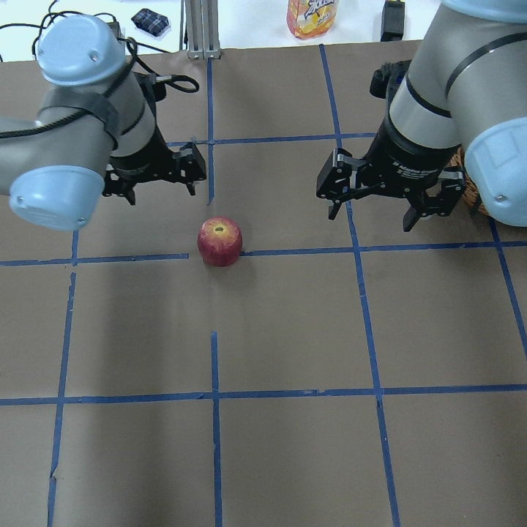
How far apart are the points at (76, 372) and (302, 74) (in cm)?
72.4
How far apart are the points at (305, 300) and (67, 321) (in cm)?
39.5
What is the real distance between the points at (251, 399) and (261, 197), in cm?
36.2
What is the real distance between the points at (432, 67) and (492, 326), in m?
0.554
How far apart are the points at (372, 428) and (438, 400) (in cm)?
11.1
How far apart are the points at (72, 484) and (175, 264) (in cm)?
37.5
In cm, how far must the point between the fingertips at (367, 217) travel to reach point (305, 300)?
24.3
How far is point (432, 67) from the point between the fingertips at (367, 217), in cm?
25.2
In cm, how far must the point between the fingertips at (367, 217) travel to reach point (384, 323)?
26.1
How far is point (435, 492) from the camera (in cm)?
71.6
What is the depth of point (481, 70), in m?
0.344
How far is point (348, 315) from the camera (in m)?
0.828
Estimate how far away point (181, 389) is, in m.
0.794
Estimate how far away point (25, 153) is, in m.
0.454
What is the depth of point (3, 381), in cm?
81.0
